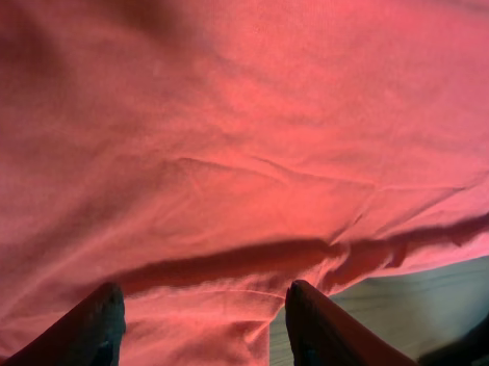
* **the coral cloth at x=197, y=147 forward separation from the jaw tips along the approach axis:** 10 centimeters
